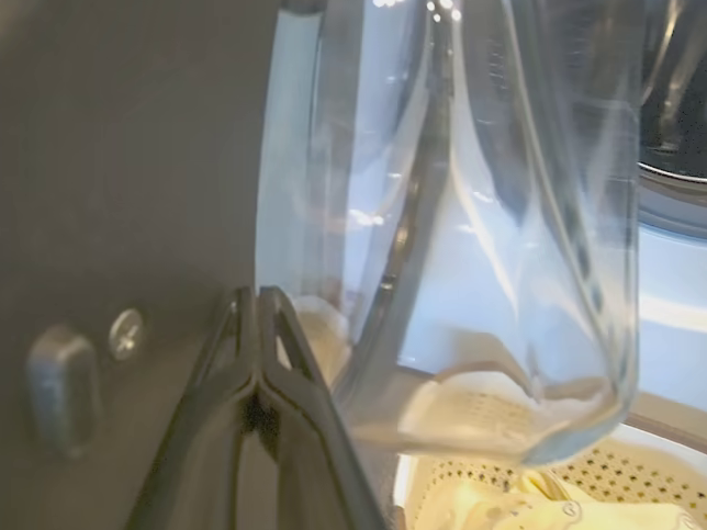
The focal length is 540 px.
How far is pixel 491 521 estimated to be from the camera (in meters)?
0.52

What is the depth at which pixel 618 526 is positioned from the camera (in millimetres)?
469

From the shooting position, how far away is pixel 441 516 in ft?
1.89

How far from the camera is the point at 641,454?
0.54 metres

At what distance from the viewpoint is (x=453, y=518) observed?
57.1 centimetres

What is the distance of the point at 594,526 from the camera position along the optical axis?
0.47 m

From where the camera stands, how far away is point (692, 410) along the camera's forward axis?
55.5cm

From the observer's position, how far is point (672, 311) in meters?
0.51

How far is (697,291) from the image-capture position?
0.50 m
